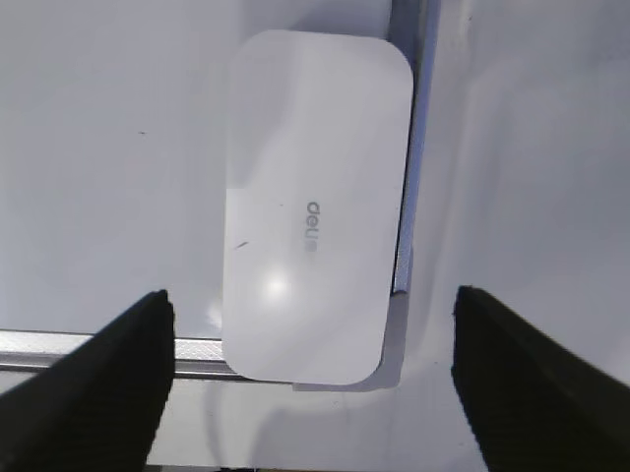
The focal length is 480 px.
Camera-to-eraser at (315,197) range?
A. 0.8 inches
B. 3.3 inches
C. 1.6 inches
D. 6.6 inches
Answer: D.
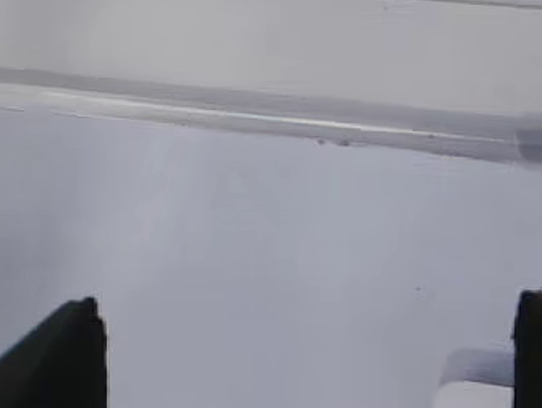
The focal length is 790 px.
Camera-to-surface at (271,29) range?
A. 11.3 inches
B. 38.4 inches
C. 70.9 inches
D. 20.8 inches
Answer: D.
